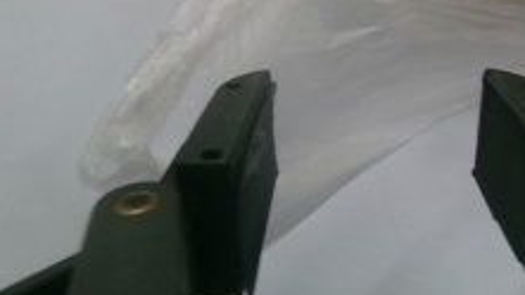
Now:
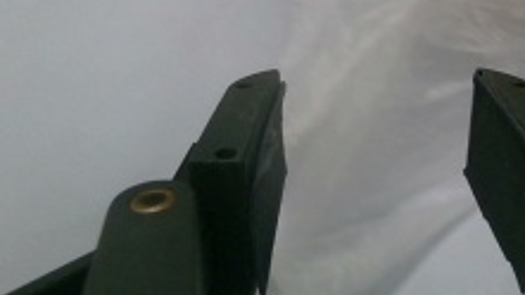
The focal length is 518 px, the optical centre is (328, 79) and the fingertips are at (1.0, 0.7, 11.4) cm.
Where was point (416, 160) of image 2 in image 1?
[328, 107]
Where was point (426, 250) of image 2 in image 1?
[341, 184]
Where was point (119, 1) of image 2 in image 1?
out of view
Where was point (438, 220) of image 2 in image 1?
[360, 157]
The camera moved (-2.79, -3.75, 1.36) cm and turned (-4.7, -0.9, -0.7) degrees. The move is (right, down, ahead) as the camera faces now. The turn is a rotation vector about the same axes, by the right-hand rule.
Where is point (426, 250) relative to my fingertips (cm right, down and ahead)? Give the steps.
Match in image 1: (341, 184)
Lens distortion: small
Corrected for the turn = (341, 184) rotated by (4.7, 0.9, 0.7) degrees = (348, 141)
Parallax in y = 141 - 250 = -109 px
Pixels from centre = 141 - 79 = 62 px
Depth = (focal length · move down - pixels from centre · move ahead) / parallax = (518 · (-3.75) - 62 · 1.36) / (-109) = (-1942.5 - 84.32) / (-109) = -2026.82 / (-109) = 18.6 cm
Right of the camera = (x - centre x) · depth / focal length = (426 - 328) · 18.6 / 518 = 3.5 cm
Down from the camera = (y - centre y) · depth / focal length = (250 - 79) · 18.6 / 518 = 6.1 cm
Offset = (right, down, depth) - fingertips = (3.5, 6.1, 18.6) - (1.0, 0.7, 11.4) = (2.5, 5.4, 7.2) cm
Between the fingers? no
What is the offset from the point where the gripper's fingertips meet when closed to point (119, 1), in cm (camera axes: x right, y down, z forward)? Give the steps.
Match in image 1: out of view, so can't triangulate
Depth ≈ 27.7 cm
Right of the camera = (x - centre x) · depth / focal length = (119 - 328) · 27.7 / 518 = -11.2 cm
Down from the camera = (y - centre y) · depth / focal length = (1 - 79) · 27.7 / 518 = -4.2 cm
Offset = (right, down, depth) - fingertips = (-11.2, -4.2, 27.7) - (1.0, 0.7, 11.4) = (-12.2, -4.9, 16.3) cm
Between the fingers? no
